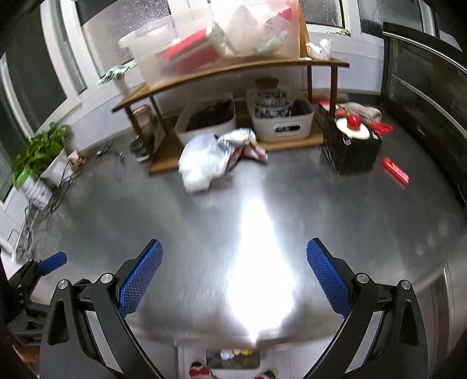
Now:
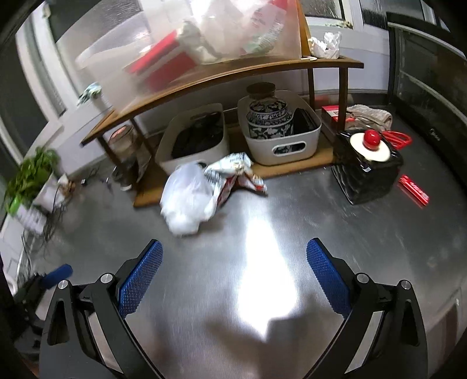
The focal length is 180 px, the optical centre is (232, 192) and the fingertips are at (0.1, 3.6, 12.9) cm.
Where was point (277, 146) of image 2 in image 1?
[277, 125]
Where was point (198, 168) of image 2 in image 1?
[212, 136]
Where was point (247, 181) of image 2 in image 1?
[252, 150]
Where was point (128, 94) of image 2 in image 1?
[157, 75]
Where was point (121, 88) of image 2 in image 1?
[152, 69]
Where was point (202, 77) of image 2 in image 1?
[222, 67]
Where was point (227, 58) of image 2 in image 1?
[243, 54]
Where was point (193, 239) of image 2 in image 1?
[203, 196]
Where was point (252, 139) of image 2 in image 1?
[257, 119]
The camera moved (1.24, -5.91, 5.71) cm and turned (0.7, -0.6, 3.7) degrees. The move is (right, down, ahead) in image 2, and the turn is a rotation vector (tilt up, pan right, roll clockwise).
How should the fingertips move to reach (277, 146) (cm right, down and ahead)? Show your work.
Match in image 1: (277, 125)
Lens distortion: too large to triangulate
Depth ~ 28.0 cm
Right of the camera ~ 7.2 cm
Down from the camera ~ -7.5 cm
Offset = (right, down, depth) - fingertips = (7.2, -7.5, 28.0) - (0.1, 3.6, 12.9) = (7.1, -11.1, 15.1) cm
Between the fingers? no
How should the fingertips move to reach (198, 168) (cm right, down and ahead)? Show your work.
Match in image 1: (212, 136)
Lens distortion: small
Without the rotation = (212, 136) rotated by (-0.7, 0.6, -3.7) degrees = (210, 140)
Disparity in y = 140 - 168 = -28 px
Pixels from centre = 140 - 192 = -52 px
Depth = (focal length * move down - pixels from centre * move ahead) / disparity = (180 * (-5.91) - (-52) * 5.71) / (-28) = (-1063.8 - (-296.92)) / (-28) = -766.88 / (-28) = 27.4 cm
Right of the camera ~ -5.3 cm
Down from the camera ~ -3.7 cm
Offset = (right, down, depth) - fingertips = (-5.3, -3.7, 27.4) - (0.1, 3.6, 12.9) = (-5.4, -7.3, 14.5) cm
Between the fingers? no
